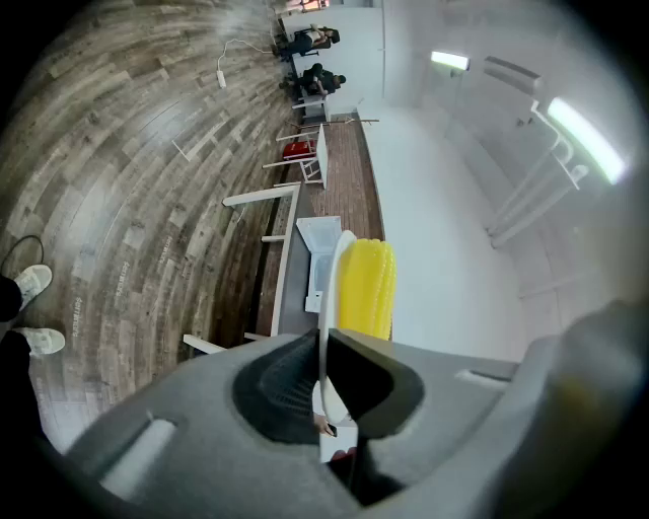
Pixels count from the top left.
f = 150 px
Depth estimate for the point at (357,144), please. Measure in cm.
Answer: 237.7 centimetres
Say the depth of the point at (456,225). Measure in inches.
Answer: 54.9 inches
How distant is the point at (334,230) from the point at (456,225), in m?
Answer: 1.544 metres
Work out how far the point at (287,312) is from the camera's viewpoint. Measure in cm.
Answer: 74.4 centimetres
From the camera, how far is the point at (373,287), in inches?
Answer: 5.1 inches
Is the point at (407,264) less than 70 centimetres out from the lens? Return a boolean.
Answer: false
